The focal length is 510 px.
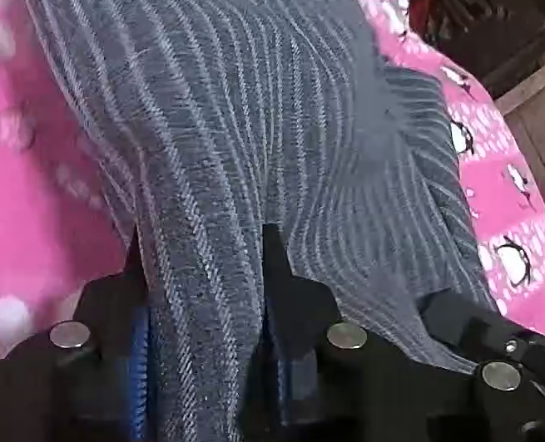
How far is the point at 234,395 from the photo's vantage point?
0.086m

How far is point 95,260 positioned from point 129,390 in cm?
6.1

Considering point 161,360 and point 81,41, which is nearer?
point 161,360

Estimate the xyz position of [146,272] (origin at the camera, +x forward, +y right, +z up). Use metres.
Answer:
(0.097, -0.024, -0.010)

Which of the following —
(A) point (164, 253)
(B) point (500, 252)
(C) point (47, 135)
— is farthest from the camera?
(B) point (500, 252)

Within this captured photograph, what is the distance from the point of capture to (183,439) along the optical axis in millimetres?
83

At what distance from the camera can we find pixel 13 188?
119mm

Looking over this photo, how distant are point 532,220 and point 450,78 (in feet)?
0.592

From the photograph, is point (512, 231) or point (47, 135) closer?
point (47, 135)

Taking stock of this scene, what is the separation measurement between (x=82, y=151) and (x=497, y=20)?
2.960ft

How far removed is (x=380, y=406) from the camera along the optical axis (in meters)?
0.071

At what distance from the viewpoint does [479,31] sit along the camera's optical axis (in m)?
0.855

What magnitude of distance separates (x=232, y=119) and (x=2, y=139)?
62mm

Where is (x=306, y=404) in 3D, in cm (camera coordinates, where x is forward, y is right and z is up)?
(7.6, 0.6, -2.8)

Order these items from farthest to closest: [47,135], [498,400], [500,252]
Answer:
[500,252], [47,135], [498,400]

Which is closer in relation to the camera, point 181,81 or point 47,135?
point 181,81

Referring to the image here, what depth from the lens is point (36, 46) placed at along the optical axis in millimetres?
141

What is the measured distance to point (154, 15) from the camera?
0.119 metres

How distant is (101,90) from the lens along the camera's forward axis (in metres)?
0.111

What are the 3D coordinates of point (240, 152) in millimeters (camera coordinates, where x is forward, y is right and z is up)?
(111, -7, 15)

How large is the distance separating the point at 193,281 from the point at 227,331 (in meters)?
0.011

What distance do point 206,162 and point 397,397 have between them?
60 mm

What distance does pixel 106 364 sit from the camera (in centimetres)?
7.8
